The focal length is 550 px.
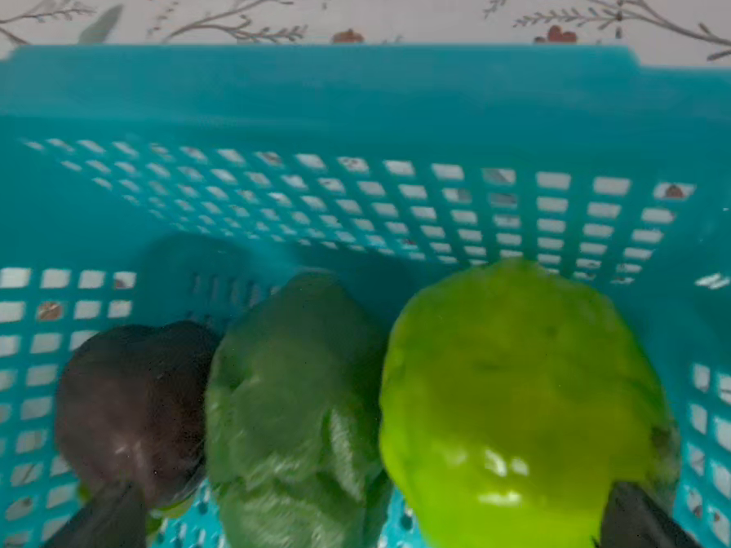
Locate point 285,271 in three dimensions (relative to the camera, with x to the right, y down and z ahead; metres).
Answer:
(-0.031, -0.002, 0.215)

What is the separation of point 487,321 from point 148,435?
0.110 metres

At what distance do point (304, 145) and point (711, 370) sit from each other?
127 mm

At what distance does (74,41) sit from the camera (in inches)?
10.08

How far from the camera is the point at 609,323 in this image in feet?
0.437

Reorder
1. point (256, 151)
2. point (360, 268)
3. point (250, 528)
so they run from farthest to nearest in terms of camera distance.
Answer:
1. point (360, 268)
2. point (250, 528)
3. point (256, 151)

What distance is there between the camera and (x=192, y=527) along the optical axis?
22.8 cm

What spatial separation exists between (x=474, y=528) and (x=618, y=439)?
1.45 inches

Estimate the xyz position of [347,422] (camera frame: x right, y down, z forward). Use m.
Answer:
(-0.005, 0.036, 0.153)

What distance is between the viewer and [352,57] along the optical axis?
0.098 metres

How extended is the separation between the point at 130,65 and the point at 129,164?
39mm

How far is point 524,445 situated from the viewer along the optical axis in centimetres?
12.2

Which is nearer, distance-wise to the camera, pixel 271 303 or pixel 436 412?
pixel 436 412

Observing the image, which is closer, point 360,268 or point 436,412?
point 436,412

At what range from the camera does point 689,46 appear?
0.173m

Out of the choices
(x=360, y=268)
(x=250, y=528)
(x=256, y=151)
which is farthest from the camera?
(x=360, y=268)

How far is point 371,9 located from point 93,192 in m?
0.121

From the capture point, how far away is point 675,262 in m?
0.139

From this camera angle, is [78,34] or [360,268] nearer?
[360,268]

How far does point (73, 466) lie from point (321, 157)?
0.135 metres

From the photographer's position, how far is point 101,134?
0.425 feet

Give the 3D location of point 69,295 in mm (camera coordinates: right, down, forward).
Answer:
(-104, 6, 198)

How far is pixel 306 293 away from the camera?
6.57 inches
